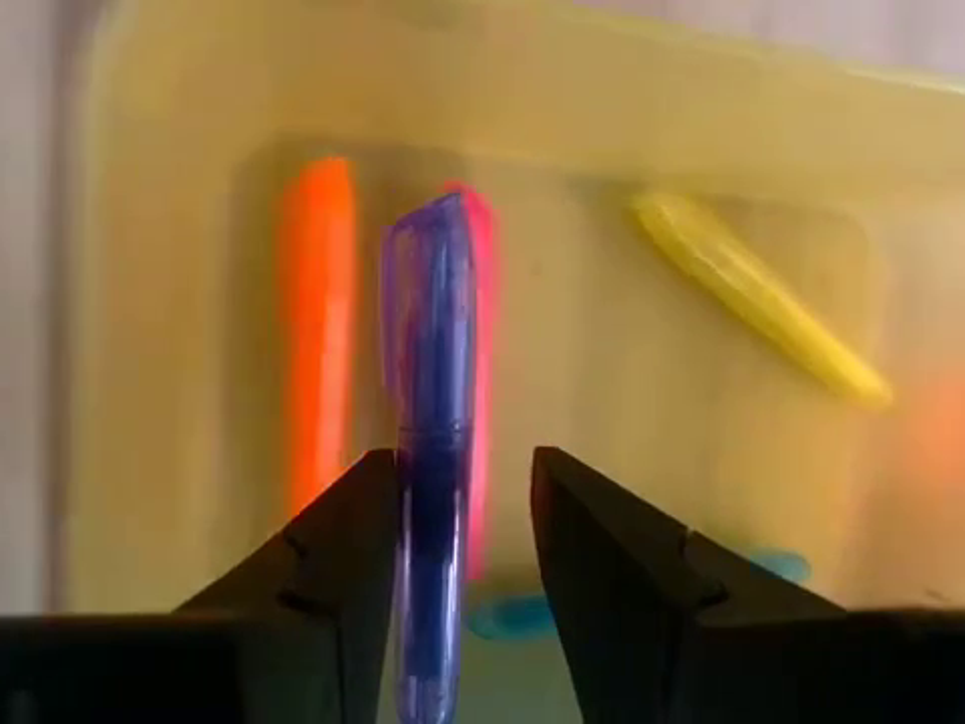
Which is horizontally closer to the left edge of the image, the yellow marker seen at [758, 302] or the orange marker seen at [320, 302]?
the orange marker
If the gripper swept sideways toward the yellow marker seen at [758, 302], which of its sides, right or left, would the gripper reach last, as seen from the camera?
right
